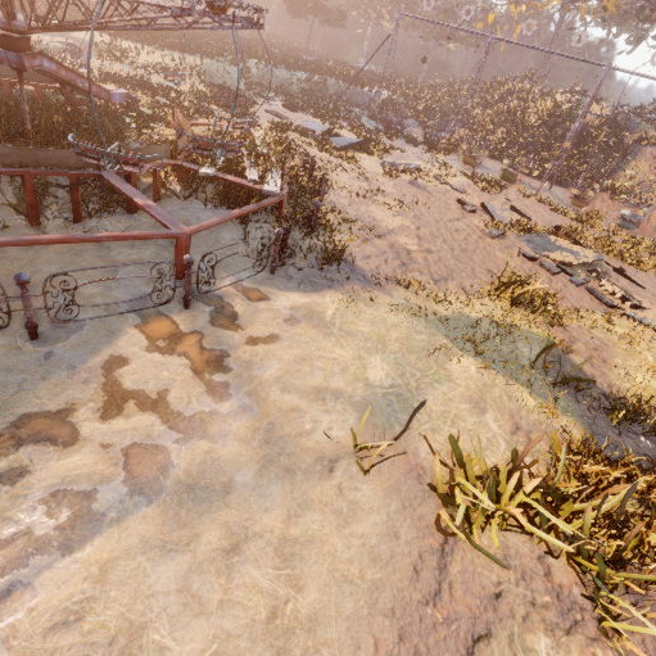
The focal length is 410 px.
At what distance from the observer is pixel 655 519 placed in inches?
205

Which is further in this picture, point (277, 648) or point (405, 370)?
point (405, 370)

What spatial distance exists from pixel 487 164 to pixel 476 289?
1834 centimetres

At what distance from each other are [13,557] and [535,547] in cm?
504

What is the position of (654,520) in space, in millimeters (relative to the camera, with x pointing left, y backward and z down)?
(-3992, -5033, 2333)

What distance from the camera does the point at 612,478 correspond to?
512cm

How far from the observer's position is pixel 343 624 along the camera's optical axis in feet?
12.3

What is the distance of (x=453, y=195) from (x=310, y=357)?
1279cm

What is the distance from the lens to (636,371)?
8097mm

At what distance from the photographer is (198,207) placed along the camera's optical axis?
9250mm

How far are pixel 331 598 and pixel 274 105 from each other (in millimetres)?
23974

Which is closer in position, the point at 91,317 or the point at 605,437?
the point at 91,317

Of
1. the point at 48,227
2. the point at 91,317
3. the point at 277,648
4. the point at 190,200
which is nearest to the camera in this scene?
the point at 277,648

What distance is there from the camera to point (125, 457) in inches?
181

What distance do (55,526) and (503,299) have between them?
9314mm

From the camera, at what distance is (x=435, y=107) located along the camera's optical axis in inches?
1303

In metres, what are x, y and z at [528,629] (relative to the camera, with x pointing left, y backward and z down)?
(-1.88, -3.99, 2.80)

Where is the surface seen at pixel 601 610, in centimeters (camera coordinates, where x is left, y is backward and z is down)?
(-278, -427, 284)

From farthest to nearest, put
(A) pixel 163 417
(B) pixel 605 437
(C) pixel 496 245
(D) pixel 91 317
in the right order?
1. (C) pixel 496 245
2. (B) pixel 605 437
3. (D) pixel 91 317
4. (A) pixel 163 417

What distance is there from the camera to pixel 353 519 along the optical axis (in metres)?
4.51

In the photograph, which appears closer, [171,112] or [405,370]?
[405,370]

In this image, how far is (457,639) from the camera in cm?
380

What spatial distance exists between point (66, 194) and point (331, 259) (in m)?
5.71
